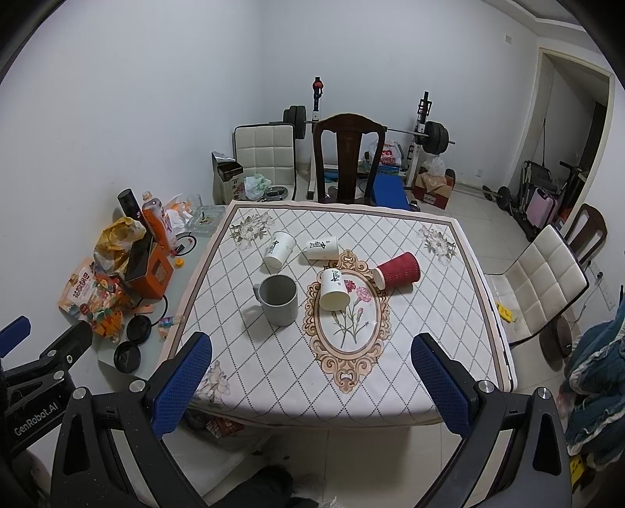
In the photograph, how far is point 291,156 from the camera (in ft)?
4.819

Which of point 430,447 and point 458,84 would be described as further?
point 458,84

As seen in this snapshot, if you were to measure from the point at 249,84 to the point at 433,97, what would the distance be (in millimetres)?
1792

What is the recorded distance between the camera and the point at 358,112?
2.039 metres

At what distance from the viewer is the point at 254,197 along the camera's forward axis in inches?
55.46

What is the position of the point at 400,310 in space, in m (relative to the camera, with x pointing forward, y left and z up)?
(0.594, -0.236, -0.116)

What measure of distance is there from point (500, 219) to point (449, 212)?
0.834 metres

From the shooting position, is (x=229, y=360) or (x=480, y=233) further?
(x=480, y=233)

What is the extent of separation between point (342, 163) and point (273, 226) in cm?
79.9

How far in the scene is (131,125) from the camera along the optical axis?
54.0 centimetres

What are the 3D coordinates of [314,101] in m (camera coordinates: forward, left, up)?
(1.799, -0.032, 1.477)

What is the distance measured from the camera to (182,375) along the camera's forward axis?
0.085 metres

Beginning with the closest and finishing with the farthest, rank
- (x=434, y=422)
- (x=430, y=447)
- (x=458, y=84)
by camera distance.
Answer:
(x=434, y=422) < (x=430, y=447) < (x=458, y=84)

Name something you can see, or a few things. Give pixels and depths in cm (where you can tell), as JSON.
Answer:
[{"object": "upright grey mug", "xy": [278, 299]}, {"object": "red ribbed cup", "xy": [396, 270], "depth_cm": 59.8}, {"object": "tipped white paper cup", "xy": [333, 292], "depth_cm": 55.1}]

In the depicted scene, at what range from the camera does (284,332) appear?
0.558 metres

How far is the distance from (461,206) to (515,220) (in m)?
0.904

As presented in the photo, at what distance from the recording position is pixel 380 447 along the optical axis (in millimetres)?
888

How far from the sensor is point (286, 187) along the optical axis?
5.134 ft
